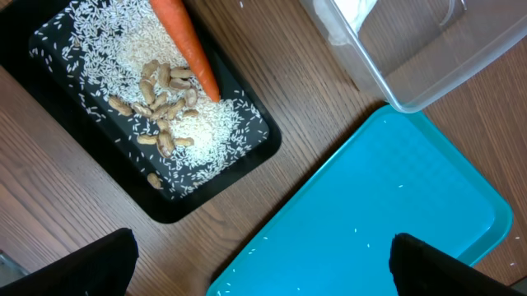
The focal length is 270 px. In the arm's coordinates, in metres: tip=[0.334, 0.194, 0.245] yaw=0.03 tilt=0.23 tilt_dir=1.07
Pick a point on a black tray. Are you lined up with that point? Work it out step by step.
Black tray: pixel (25, 16)
Spot straight below the gripper: (240, 123)
Offset right in the image: about -0.221 m
Offset up in the image: about 0.117 m
Image right, in the arm's axes = (cos(yaw), sin(yaw)) = (cos(0.03), sin(0.03)) = (1.000, 0.030)
Image up, in the arm's axes = (-sin(yaw), cos(yaw)) = (-0.030, 1.000)
Move = offset right * image right + offset up * image up = -0.221 * (1.000, 0.030) + 0.117 * (-0.030, 1.000) = (-0.225, 0.110) m
Target = tip + move = (0.334, 0.194) + (-0.225, 0.110) = (0.109, 0.304) m
Length of the move = sqrt((-0.225)^2 + 0.110^2) = 0.250 m
Lined up (within 0.02 m)? 0.250 >= 0.02, so no
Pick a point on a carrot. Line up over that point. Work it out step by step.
Carrot: pixel (194, 57)
Spot straight below the gripper: (240, 123)
Offset right in the image: about -0.050 m
Offset up in the image: about 0.077 m
Image right, in the arm's axes = (cos(yaw), sin(yaw)) = (cos(0.03), sin(0.03)) = (1.000, 0.030)
Image up, in the arm's axes = (-sin(yaw), cos(yaw)) = (-0.030, 1.000)
Move = offset right * image right + offset up * image up = -0.050 * (1.000, 0.030) + 0.077 * (-0.030, 1.000) = (-0.052, 0.075) m
Target = tip + move = (0.334, 0.194) + (-0.052, 0.075) = (0.282, 0.269) m
Length of the move = sqrt((-0.052)^2 + 0.075^2) = 0.091 m
Lined up to begin with (within 0.02 m)? 0.091 >= 0.02, so no
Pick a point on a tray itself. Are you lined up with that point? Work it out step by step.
Tray itself: pixel (398, 184)
Spot straight below the gripper: (240, 123)
Offset right in the image: about 0.222 m
Offset up in the image: about -0.091 m
Image right, in the arm's axes = (cos(yaw), sin(yaw)) = (cos(0.03), sin(0.03)) = (1.000, 0.030)
Image up, in the arm's axes = (-sin(yaw), cos(yaw)) = (-0.030, 1.000)
Move = offset right * image right + offset up * image up = 0.222 * (1.000, 0.030) + (-0.091) * (-0.030, 1.000) = (0.225, -0.084) m
Target = tip + move = (0.334, 0.194) + (0.225, -0.084) = (0.559, 0.110) m
Length of the move = sqrt(0.225^2 + (-0.084)^2) = 0.240 m
Lined up (within 0.02 m)? 0.240 >= 0.02, so no
